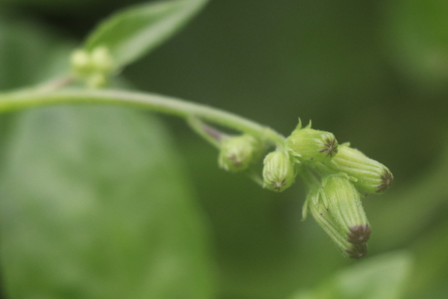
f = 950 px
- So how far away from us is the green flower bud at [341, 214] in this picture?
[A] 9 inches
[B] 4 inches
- B
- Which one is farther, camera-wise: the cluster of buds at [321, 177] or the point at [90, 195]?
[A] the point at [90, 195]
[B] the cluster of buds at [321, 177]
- A
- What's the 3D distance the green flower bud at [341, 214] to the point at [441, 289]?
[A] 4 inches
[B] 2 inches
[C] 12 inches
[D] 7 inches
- B
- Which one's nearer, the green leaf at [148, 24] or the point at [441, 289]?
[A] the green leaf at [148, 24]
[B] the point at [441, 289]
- A
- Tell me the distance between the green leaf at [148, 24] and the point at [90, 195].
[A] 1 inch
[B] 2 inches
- A
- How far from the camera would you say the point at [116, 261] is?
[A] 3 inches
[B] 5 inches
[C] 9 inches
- B
